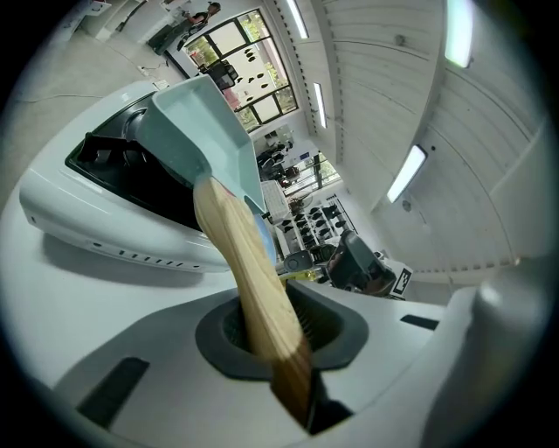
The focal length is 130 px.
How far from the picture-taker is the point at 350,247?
0.198 metres

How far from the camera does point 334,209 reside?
326.9 centimetres

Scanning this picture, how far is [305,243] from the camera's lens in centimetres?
331.7

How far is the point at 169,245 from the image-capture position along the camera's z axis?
0.112 meters

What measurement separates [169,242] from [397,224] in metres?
3.879

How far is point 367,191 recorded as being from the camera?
3.426m

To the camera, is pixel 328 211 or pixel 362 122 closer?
pixel 362 122

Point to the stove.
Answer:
[105, 219]

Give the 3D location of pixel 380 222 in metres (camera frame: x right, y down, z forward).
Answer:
(2.891, 0.018, 3.242)

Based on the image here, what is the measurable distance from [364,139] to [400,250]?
3009 mm

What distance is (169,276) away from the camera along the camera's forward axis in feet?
0.521

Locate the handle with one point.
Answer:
(250, 270)

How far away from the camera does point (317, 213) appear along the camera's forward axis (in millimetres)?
3369

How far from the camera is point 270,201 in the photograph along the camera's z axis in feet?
8.555

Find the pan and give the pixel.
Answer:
(196, 122)

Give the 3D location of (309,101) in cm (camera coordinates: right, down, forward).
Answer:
(109.2, -438.6, 371.8)

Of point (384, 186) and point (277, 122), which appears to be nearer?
point (384, 186)

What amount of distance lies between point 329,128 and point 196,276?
4640mm

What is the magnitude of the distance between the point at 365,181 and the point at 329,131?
1.897m

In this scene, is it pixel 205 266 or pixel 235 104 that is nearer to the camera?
pixel 205 266
